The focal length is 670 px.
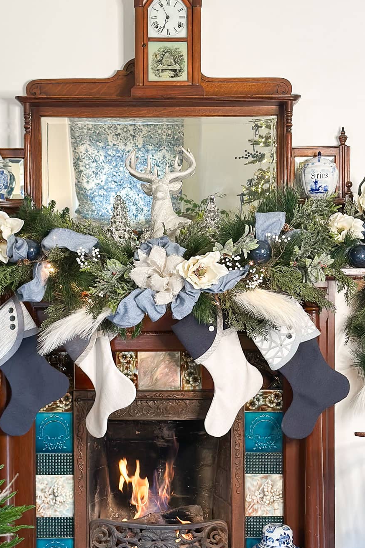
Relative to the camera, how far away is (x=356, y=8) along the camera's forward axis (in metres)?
2.76

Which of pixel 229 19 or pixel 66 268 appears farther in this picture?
pixel 229 19

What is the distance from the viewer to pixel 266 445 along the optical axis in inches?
103

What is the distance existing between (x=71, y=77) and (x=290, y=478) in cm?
182

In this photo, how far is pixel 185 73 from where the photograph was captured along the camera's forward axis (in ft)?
8.80

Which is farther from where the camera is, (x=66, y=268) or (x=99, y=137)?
(x=99, y=137)

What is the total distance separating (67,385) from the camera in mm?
2445

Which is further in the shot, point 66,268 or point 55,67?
point 55,67

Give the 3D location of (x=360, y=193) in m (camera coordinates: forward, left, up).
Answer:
(2.49, -0.65, 0.29)

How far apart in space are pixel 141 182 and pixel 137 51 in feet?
1.69

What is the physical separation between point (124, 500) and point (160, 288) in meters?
1.05

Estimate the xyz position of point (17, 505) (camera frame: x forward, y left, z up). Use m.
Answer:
(2.56, 0.65, -0.91)

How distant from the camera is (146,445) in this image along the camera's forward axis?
2.73 metres

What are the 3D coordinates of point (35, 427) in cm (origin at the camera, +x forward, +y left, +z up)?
(260, 58, -61)

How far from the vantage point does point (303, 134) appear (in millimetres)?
2750

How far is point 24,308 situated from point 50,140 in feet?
2.38

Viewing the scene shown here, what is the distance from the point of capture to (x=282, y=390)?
262cm

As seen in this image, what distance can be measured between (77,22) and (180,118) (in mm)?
570

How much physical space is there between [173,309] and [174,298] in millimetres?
37

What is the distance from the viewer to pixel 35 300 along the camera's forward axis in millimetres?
2277

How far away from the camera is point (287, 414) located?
2.46 m
